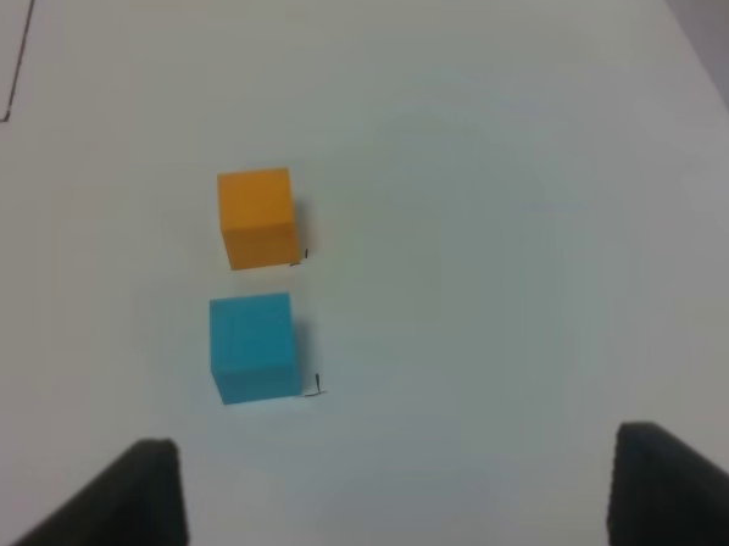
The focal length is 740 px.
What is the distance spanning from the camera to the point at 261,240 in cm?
41.2

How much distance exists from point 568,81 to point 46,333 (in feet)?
1.237

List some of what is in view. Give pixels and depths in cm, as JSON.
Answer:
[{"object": "blue cube", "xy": [252, 346], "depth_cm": 35.9}, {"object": "orange cube", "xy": [255, 218], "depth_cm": 40.3}]

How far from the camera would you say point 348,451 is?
0.370 meters

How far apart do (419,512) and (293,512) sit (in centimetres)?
6.0

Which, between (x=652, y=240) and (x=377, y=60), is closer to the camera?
(x=652, y=240)

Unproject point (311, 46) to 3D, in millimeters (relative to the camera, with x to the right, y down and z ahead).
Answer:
(-39, -165, 547)

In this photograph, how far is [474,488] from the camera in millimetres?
359

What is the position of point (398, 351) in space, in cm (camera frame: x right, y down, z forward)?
(1.8, 4.3, 40.3)

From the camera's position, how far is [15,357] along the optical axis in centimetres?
40.0

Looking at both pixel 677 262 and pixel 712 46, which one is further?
pixel 712 46

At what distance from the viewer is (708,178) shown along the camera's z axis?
47.4 centimetres

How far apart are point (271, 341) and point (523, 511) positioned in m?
0.145

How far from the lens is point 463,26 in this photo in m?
0.561

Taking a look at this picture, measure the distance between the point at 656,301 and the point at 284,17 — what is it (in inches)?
13.37

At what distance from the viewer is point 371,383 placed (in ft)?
1.285

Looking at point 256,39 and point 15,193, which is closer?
point 15,193

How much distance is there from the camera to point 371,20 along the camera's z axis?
0.565 meters
